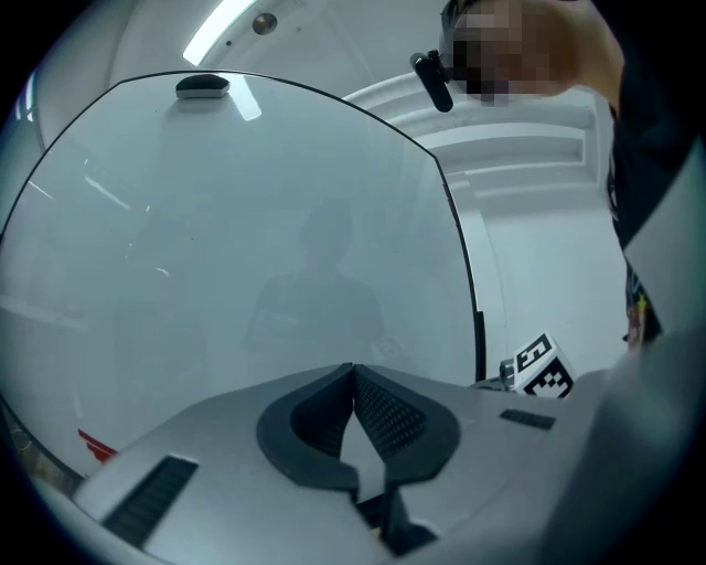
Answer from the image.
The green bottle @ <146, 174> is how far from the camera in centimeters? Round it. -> The camera can't see the green bottle from here.
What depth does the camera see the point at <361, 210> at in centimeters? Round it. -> About 25 centimetres.
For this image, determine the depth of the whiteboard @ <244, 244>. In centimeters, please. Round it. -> About 16 centimetres.
